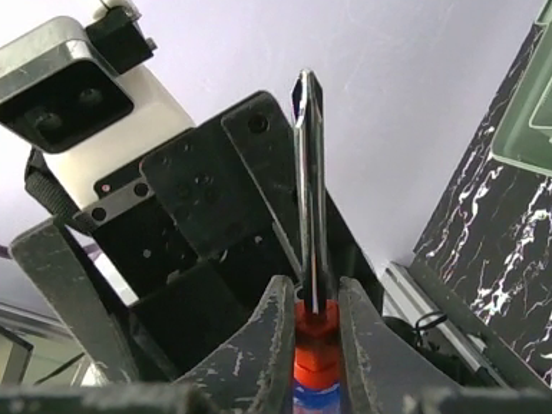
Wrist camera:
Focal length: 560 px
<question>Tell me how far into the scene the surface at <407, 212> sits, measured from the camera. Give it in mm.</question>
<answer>Approximately 954 mm.</answer>
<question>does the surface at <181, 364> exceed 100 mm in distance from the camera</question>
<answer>Yes.</answer>
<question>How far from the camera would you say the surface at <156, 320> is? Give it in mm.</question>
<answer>Approximately 238 mm.</answer>
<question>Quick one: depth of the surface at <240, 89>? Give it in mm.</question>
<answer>Approximately 858 mm.</answer>
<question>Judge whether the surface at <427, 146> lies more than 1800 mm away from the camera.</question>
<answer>No.</answer>
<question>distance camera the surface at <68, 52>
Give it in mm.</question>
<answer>Approximately 199 mm.</answer>
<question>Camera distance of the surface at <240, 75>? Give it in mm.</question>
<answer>Approximately 852 mm.</answer>
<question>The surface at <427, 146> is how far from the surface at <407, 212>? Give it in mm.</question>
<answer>Approximately 118 mm.</answer>
